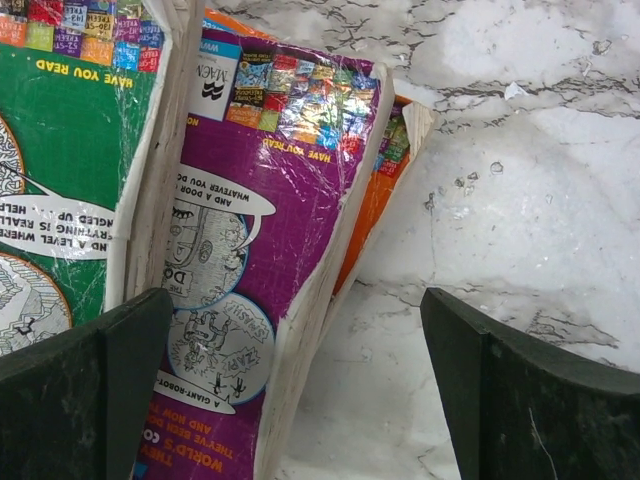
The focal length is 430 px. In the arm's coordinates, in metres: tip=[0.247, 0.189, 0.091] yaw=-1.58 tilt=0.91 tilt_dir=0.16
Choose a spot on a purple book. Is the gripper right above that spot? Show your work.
Purple book: at (275, 147)
Where the gripper would land: (295, 294)
Offset right in the image ~ -0.006 m
Offset up in the image ~ 0.052 m
Image right, in the arm's axes = (cos(yaw), sin(yaw)) = (cos(-1.58), sin(-1.58)) = (-0.009, -1.000)
Image up, in the arm's axes = (-sin(yaw), cos(yaw)) = (1.000, -0.009)
Move = offset right * image right + offset up * image up = -0.006 * (-0.009, -1.000) + 0.052 * (1.000, -0.009) = (0.052, 0.006) m
Goal = tip + move = (0.247, 0.189) + (0.052, 0.006) = (0.299, 0.195) m
Distance to move = sqrt(0.052**2 + 0.006**2) = 0.052 m
Lined up (within 0.02 m)? 0.052 >= 0.02, so no
